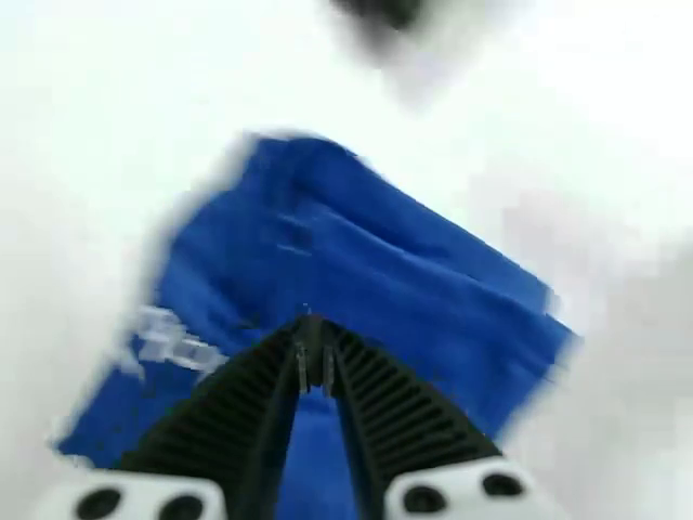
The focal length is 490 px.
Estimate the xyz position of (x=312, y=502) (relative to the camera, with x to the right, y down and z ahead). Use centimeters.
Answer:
(-1.4, 10.2, 20.6)

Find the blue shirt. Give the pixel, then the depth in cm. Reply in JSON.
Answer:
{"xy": [390, 272], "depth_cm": 19.5}

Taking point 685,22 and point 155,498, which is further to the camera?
point 685,22

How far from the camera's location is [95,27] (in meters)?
0.206

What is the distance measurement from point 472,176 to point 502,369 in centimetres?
8.1

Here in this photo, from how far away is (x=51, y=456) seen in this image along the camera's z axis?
0.738ft

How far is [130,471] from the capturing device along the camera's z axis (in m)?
0.079

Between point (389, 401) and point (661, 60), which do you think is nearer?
point (389, 401)

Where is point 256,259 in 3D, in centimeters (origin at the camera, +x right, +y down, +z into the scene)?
(-3.7, 0.0, 20.4)

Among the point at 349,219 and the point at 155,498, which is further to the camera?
the point at 349,219

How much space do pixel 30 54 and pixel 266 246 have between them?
0.430 feet

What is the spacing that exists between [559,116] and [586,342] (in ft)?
0.308

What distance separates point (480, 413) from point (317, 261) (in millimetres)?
92

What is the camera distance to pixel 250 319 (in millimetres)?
207

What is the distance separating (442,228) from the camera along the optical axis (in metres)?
0.193

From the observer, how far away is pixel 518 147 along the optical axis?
0.657 feet

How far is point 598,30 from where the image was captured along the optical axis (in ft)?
0.634

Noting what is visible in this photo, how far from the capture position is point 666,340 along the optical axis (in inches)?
7.98
